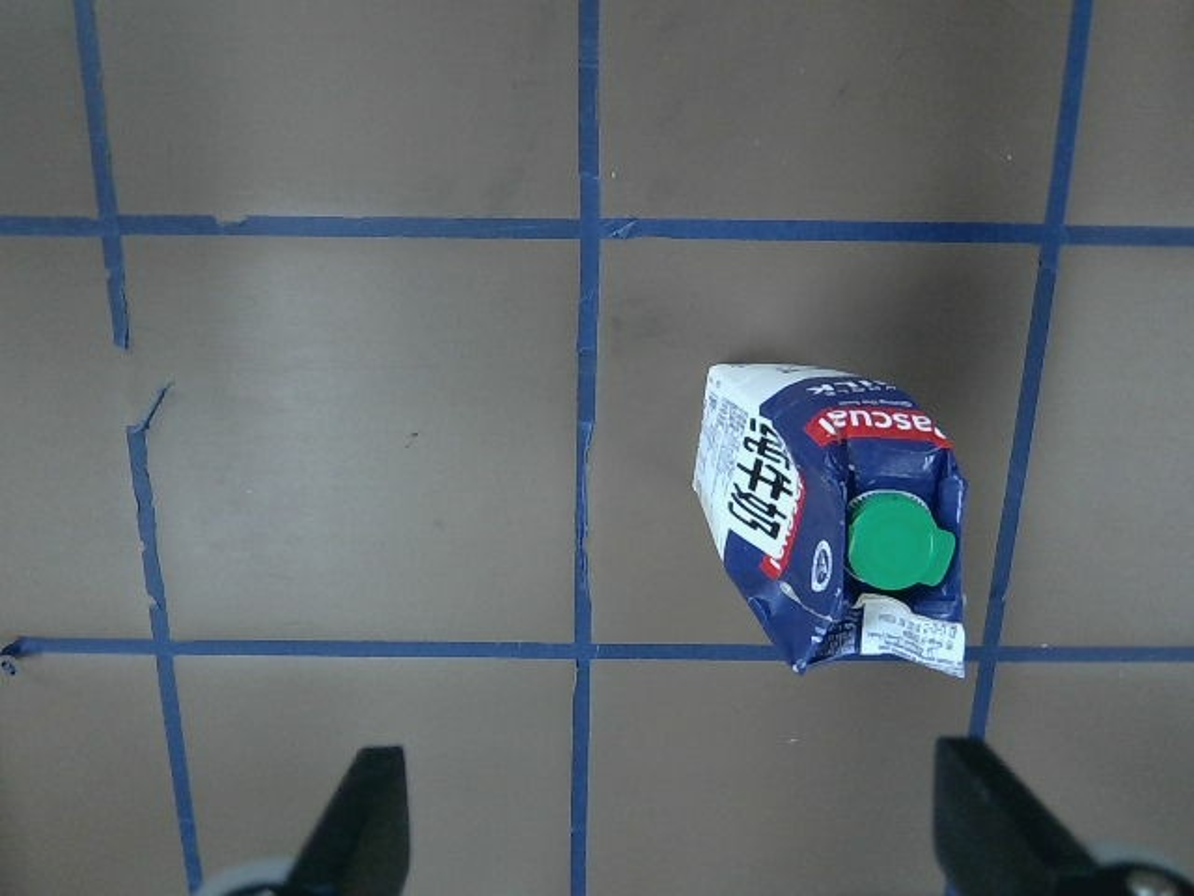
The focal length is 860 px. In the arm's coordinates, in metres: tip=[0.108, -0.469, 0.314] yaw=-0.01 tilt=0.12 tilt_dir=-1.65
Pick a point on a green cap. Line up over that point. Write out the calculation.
Green cap: at (898, 549)
Going straight down, the gripper lands at: (628, 433)
Offset right in the picture ≈ 0.085 m
Offset up in the picture ≈ -0.003 m
Picture right, in the arm's axes = (cos(yaw), sin(yaw)) = (cos(-0.01), sin(-0.01)) = (1.000, -0.010)
Picture up, in the arm's axes = (-sin(yaw), cos(yaw)) = (0.010, 1.000)
Move = offset right × picture right + offset up × picture up = 0.085 × (1.000, -0.010) + (-0.003) × (0.010, 1.000) = (0.085, -0.004) m
Target = tip + move = (0.108, -0.469) + (0.085, -0.004) = (0.193, -0.473) m
Length of the move = √(0.085² + (-0.004)²) = 0.085 m
Lined up to begin with (within 0.02 m)? 0.085 ≥ 0.02, so no
